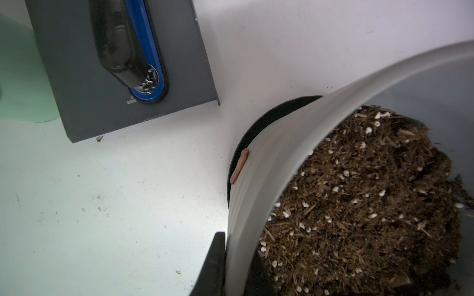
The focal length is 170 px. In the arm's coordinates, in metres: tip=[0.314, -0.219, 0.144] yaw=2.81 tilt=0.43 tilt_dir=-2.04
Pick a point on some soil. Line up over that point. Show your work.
Soil: at (361, 233)
Where the gripper would land: (228, 181)
Error right in the picture ≈ 0.107 m
Error up in the picture ≈ -0.019 m
Picture right, in the arm's axes = (cos(yaw), sin(yaw)) = (cos(2.81), sin(2.81)) = (-0.946, 0.326)
Picture up, in the arm's axes = (-sin(yaw), cos(yaw)) = (-0.326, -0.946)
Move = error right × picture right + error up × picture up = 0.107 × (-0.946, 0.326) + (-0.019) × (-0.326, -0.946) = (-0.095, 0.053) m
New position = tip + move = (0.314, -0.219) + (-0.095, 0.053) = (0.219, -0.166) m
Length of the move = √((-0.095)² + 0.053²) = 0.109 m
Lined up already (within 0.02 m)? 0.109 ≥ 0.02, so no
